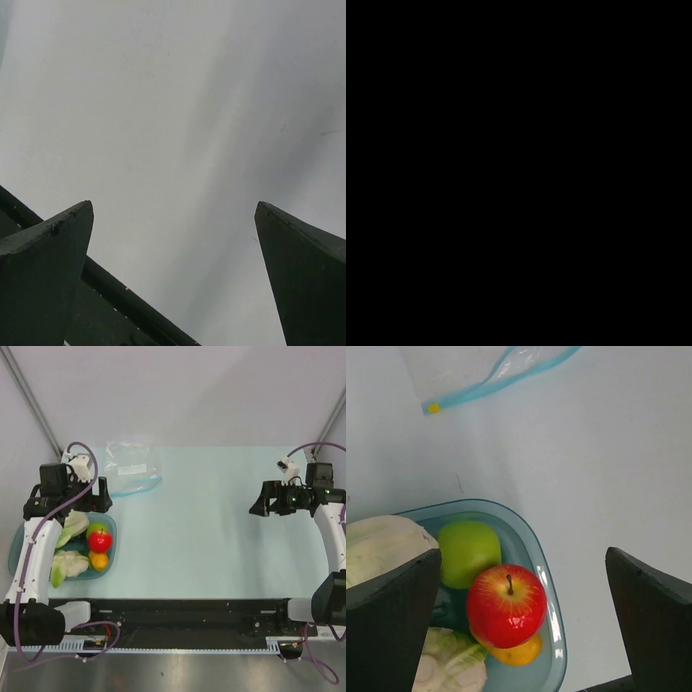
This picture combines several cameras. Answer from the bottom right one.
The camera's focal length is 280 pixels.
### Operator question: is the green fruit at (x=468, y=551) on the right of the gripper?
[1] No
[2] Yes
[1]

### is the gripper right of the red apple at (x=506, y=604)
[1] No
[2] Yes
[2]

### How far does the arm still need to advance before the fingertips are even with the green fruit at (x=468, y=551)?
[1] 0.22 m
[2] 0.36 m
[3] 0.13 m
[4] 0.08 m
[4]

